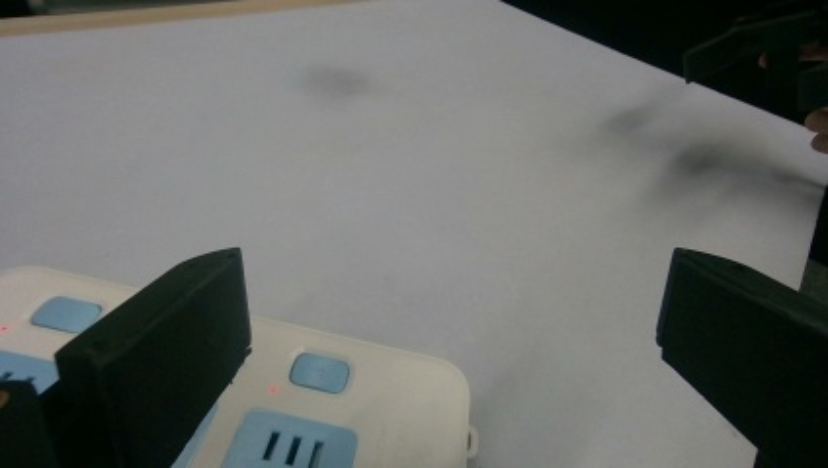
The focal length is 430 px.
How long does the switch measure from end to end? (in millimeters) Around 19 mm long.
Teleop here, how wide is the switch so I can set the jaws? (in millimeters) 11 mm wide.
